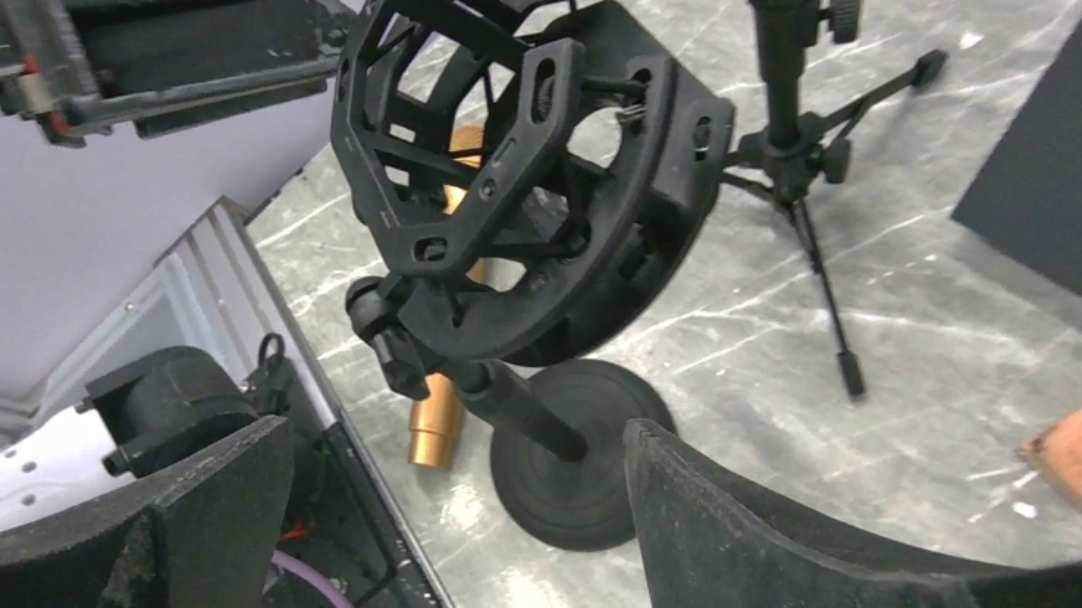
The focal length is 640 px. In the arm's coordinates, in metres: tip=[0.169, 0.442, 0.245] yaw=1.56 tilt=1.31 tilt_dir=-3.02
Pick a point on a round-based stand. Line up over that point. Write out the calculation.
Round-based stand: at (565, 498)
Where the gripper would land: (663, 540)
Error right in the image ~ -0.048 m
Error up in the image ~ 0.023 m
Image right, in the arm's axes = (cos(yaw), sin(yaw)) = (cos(1.56), sin(1.56)) = (0.011, 1.000)
Image up, in the arm's axes = (-sin(yaw), cos(yaw)) = (-1.000, 0.011)
Move = error right * image right + error up * image up = -0.048 * (0.011, 1.000) + 0.023 * (-1.000, 0.011) = (-0.024, -0.048) m
New position = tip + move = (0.169, 0.442) + (-0.024, -0.048) = (0.145, 0.394) m
Distance to move = sqrt((-0.024)**2 + (-0.048)**2) = 0.054 m
Lined up to begin with (within 0.02 m)? 0.054 >= 0.02, so no
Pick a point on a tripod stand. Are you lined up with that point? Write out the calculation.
Tripod stand: at (781, 150)
Where the gripper would land: (663, 540)
Error right in the image ~ 0.090 m
Error up in the image ~ 0.169 m
Image right, in the arm's axes = (cos(yaw), sin(yaw)) = (cos(1.56), sin(1.56)) = (0.011, 1.000)
Image up, in the arm's axes = (-sin(yaw), cos(yaw)) = (-1.000, 0.011)
Move = error right * image right + error up * image up = 0.090 * (0.011, 1.000) + 0.169 * (-1.000, 0.011) = (-0.168, 0.092) m
New position = tip + move = (0.169, 0.442) + (-0.168, 0.092) = (0.001, 0.534) m
Distance to move = sqrt((-0.168)**2 + 0.092**2) = 0.192 m
Lined up (within 0.02 m)? 0.192 >= 0.02, so no
